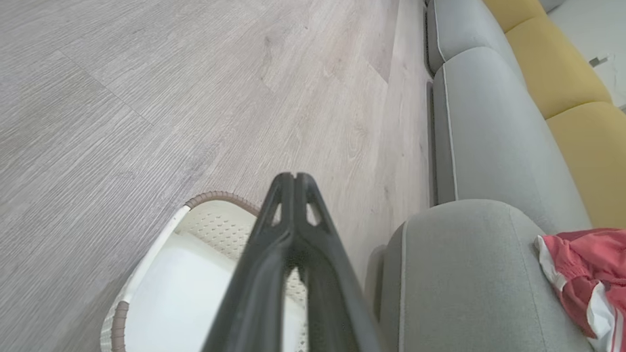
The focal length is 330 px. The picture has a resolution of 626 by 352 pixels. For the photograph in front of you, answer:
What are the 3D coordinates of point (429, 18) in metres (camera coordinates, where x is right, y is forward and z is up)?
(0.841, 2.298, 1.135)

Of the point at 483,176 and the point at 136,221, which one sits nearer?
the point at 136,221

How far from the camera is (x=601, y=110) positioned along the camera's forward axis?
1.656 meters

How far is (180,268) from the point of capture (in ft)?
1.478

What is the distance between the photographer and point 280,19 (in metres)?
0.991

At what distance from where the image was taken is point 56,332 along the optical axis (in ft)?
1.247

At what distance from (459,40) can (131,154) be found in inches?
71.33

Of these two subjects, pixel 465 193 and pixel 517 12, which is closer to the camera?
pixel 465 193

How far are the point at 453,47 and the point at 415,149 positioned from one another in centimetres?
85.0

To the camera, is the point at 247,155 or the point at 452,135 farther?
the point at 452,135

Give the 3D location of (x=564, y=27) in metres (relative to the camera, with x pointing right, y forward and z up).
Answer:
(2.140, 2.691, 1.258)

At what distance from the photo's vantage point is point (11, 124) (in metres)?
0.414

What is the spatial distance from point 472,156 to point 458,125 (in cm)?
20.9

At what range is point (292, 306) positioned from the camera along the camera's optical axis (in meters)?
0.529

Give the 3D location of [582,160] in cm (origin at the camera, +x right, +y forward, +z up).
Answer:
(123.5, 152.1, 6.9)

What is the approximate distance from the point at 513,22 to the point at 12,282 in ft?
10.721

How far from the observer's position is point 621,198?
1.297 meters

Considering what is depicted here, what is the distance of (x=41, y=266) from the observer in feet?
1.281

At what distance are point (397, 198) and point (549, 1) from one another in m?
3.237

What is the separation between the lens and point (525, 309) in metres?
0.523

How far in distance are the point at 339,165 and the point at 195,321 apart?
21.92 inches

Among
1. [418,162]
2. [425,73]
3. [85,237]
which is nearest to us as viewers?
[85,237]

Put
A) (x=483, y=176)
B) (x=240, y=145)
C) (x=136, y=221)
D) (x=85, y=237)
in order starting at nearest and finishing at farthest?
(x=85, y=237)
(x=136, y=221)
(x=240, y=145)
(x=483, y=176)
